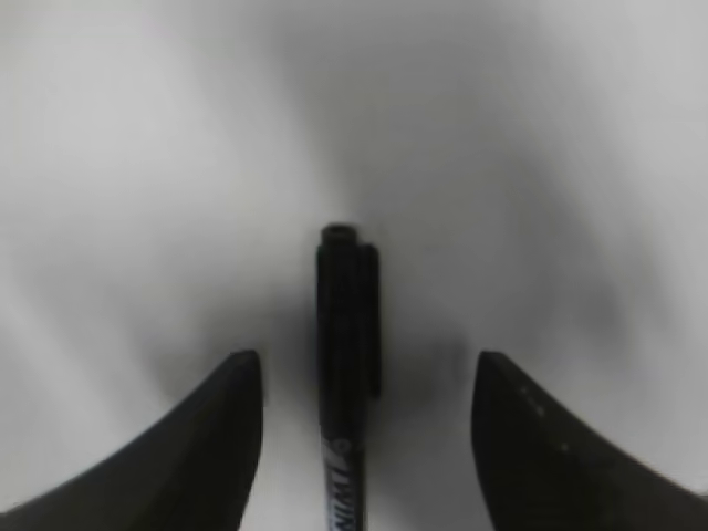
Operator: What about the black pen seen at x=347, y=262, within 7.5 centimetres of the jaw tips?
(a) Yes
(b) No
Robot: a
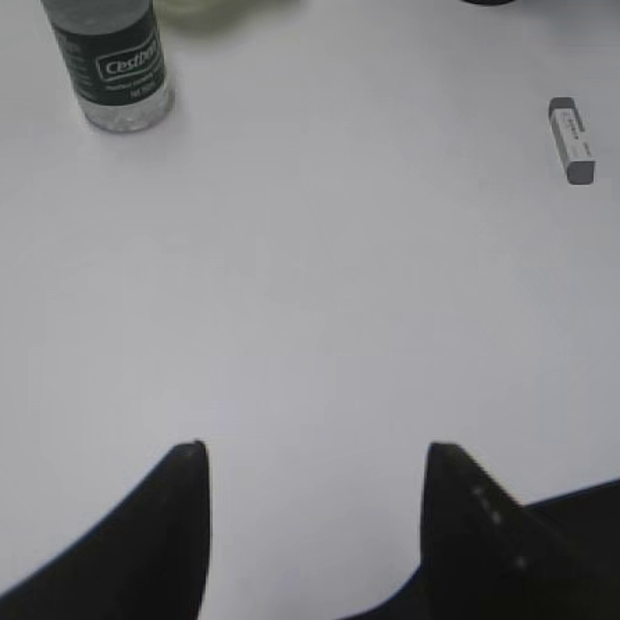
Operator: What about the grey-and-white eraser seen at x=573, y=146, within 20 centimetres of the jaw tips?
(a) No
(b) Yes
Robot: a
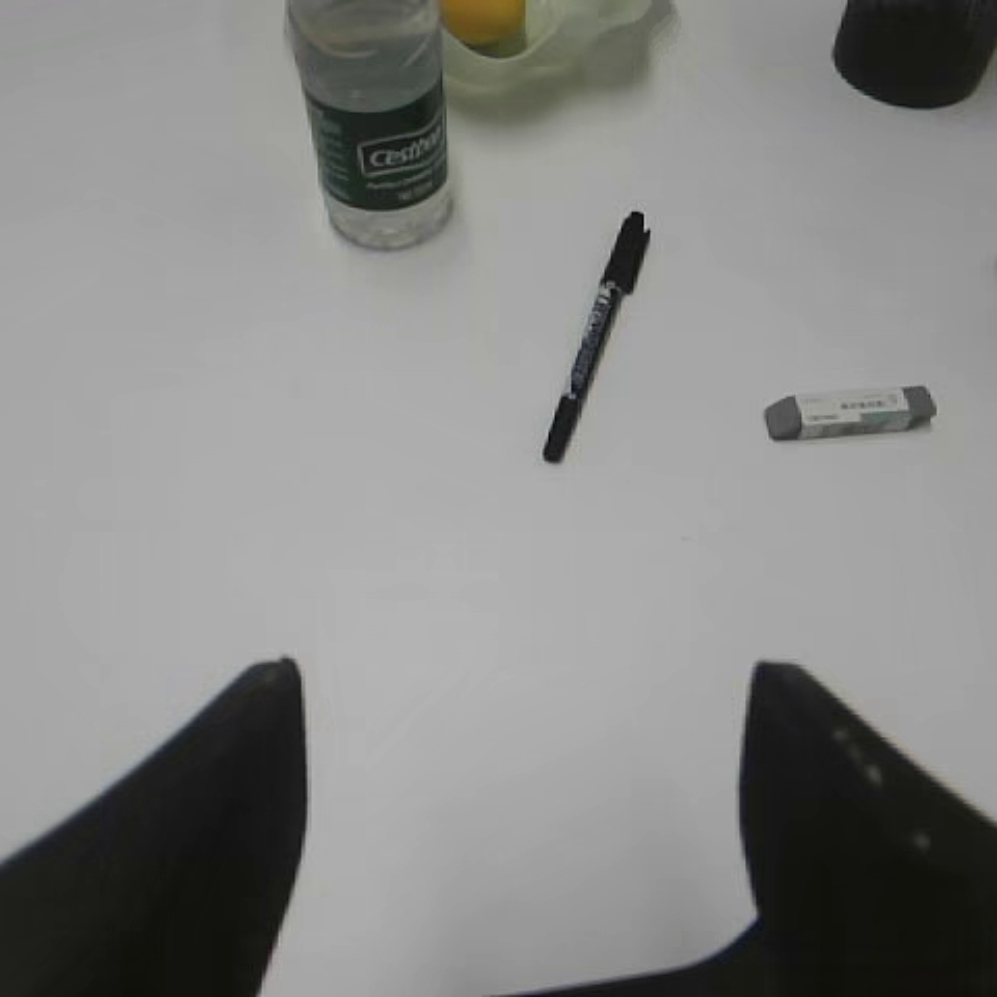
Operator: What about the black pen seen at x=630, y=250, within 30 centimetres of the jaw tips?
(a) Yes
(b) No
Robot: b
